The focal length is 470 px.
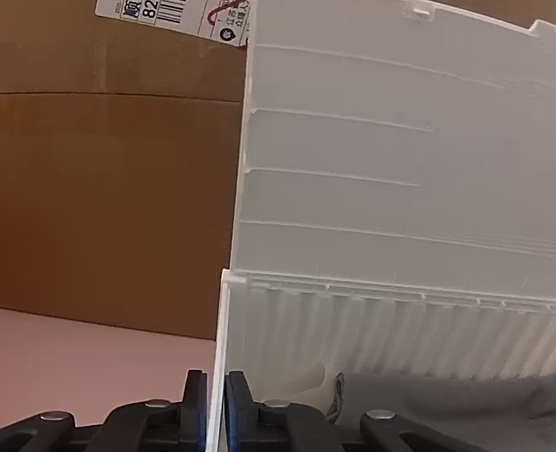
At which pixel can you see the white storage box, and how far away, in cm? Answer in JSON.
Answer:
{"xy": [432, 325], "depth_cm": 17.8}

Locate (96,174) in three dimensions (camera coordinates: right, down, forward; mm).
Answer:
(-86, -26, 214)

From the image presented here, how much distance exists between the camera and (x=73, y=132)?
203 millimetres

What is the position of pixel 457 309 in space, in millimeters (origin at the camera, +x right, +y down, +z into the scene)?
(71, 31, 174)

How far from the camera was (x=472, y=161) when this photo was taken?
14.4 cm

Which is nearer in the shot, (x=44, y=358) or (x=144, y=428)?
(x=144, y=428)

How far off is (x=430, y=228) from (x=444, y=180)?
18 millimetres

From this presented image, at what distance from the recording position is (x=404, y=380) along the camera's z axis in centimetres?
18.8

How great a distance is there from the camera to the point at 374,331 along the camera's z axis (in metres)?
0.177

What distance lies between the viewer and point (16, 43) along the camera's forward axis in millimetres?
182

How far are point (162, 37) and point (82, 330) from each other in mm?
176

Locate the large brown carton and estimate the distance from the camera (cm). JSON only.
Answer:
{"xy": [56, 159], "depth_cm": 21.0}

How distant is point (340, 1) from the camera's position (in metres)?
0.121

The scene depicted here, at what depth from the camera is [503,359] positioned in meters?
0.190

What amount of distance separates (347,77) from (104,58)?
114 millimetres

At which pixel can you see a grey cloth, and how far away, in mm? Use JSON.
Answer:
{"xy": [525, 427], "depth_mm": 191}

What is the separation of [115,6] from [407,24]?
12.2cm

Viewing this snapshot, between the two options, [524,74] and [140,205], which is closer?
[524,74]

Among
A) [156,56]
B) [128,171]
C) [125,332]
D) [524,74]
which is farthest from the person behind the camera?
[125,332]

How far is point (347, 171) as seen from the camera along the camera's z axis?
14.5 cm
